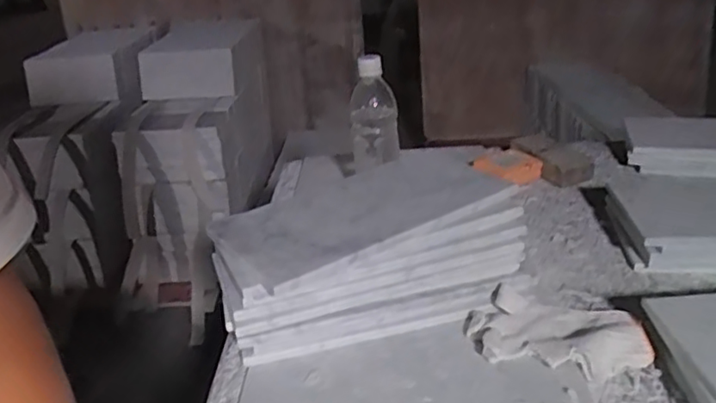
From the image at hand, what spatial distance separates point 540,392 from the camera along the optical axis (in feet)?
1.757

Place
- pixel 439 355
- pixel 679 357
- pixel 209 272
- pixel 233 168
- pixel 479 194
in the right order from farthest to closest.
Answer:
pixel 233 168 > pixel 209 272 > pixel 479 194 > pixel 439 355 > pixel 679 357

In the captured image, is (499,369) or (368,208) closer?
(499,369)

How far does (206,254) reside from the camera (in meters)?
1.883

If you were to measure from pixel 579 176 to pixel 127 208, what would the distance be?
1319 mm

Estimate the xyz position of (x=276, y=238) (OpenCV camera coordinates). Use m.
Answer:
(-0.082, 0.037, 0.627)

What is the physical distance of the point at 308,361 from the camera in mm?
600

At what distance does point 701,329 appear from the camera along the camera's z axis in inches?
20.67

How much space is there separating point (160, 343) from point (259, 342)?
54.98 inches

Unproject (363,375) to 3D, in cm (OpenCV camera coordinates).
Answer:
(0.5, 16.2, 58.1)

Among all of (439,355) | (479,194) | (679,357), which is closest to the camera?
(679,357)

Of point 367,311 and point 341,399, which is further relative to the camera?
point 367,311

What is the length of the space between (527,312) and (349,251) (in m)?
0.193

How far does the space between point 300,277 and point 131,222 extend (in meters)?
1.407

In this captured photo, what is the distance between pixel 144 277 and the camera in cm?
186.5

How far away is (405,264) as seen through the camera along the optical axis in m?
0.627

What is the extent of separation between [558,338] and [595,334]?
0.033 m

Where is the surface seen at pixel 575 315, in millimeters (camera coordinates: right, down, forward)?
(217, 114, 626)

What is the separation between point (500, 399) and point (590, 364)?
0.091 m

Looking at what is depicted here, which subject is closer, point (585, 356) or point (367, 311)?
point (585, 356)

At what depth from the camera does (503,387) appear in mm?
545

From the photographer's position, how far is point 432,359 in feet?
1.941

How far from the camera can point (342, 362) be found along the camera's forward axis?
598 mm
